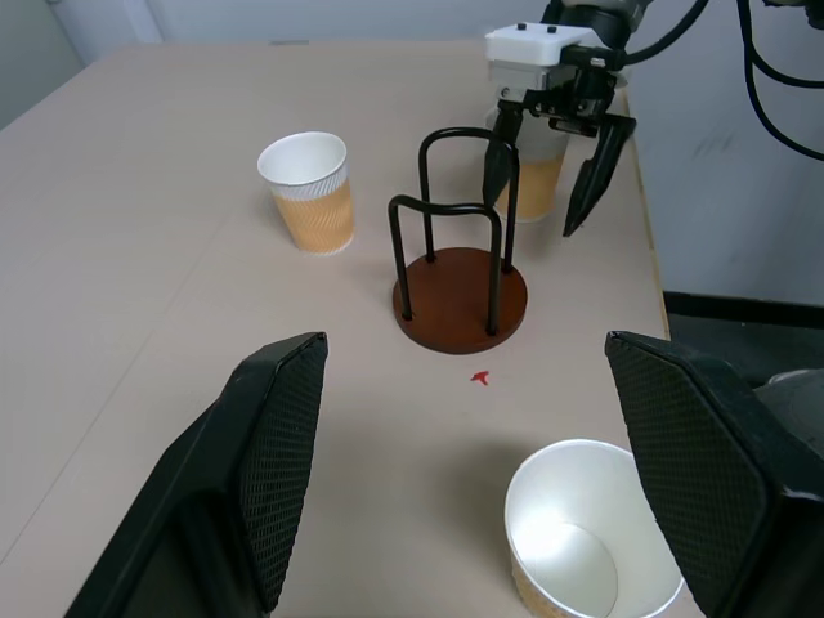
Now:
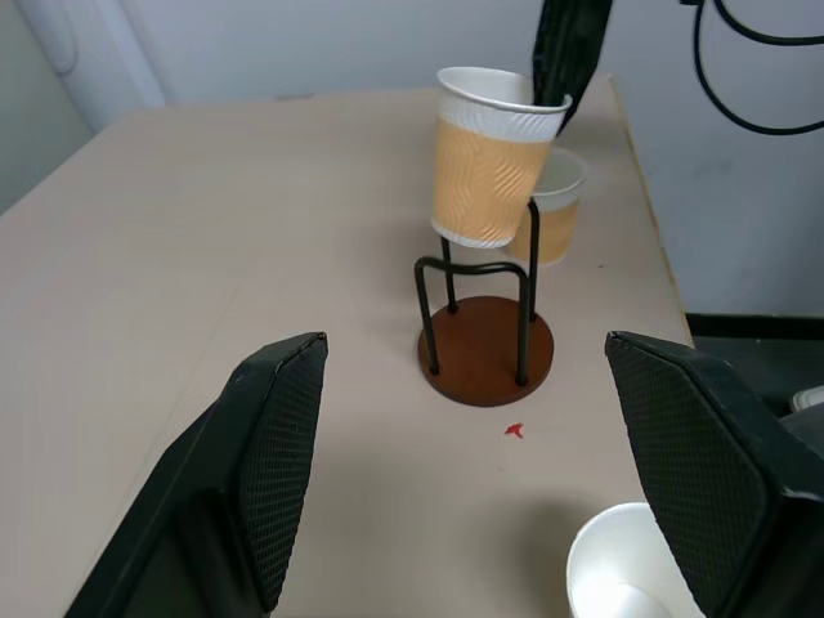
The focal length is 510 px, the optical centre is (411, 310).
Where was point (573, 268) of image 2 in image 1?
[554, 227]
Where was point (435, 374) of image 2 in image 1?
[408, 319]
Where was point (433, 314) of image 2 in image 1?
[409, 263]
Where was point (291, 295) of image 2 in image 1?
[271, 237]
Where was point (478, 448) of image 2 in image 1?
[443, 393]
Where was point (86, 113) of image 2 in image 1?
[76, 46]
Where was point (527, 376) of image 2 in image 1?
[497, 326]
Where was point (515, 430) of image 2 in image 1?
[481, 377]
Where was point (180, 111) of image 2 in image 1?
[173, 49]
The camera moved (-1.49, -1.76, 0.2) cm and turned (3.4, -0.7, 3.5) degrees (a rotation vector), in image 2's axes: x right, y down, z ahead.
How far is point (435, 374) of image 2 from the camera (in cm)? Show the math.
Match in image 1: (408, 319)
Lens distortion: small
With the camera's turn undone = (408, 319) rotated by (-3.4, 0.7, -3.5) degrees = (416, 349)
Disparity in y = 349 - 374 = -25 px
Pixels from centre = 349 - 310 = 39 px
Depth = (focal length · move down - pixels from centre · move ahead) / disparity = (510 · (-1.76) - 39 · 0.2) / (-25) = (-897.6 - 7.8) / (-25) = -905.4 / (-25) = 36.2 cm
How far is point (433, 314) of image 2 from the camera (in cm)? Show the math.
Match in image 1: (409, 263)
Lens distortion: small
With the camera's turn undone = (409, 263) rotated by (-3.4, 0.7, -3.5) degrees = (413, 293)
Disparity in y = 293 - 314 = -21 px
Pixels from centre = 293 - 310 = -17 px
Depth = (focal length · move down - pixels from centre · move ahead) / disparity = (510 · (-1.76) - (-17) · 0.2) / (-21) = (-897.6 - (-3.4)) / (-21) = -894.2 / (-21) = 42.6 cm
